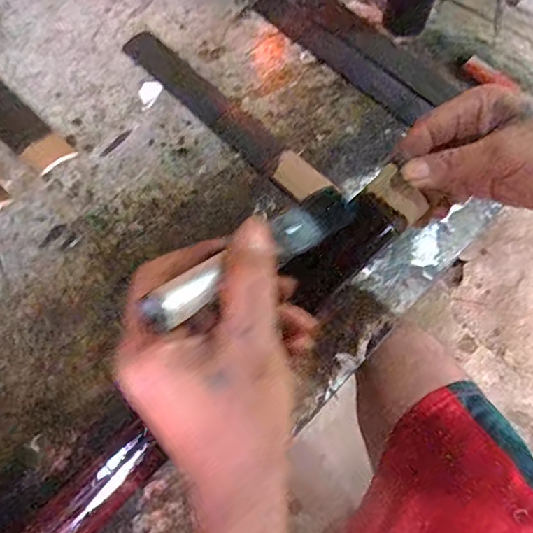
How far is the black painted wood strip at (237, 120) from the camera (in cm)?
56.6
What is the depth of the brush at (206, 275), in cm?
26.4
